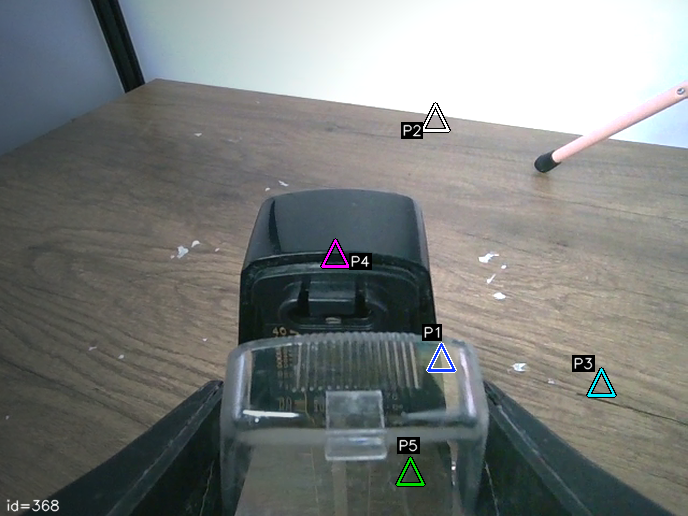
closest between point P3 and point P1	Point P1.
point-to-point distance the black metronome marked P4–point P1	2.8 cm.
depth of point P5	7.1 cm.
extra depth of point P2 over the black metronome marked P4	50.6 cm.
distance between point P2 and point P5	58.2 cm.
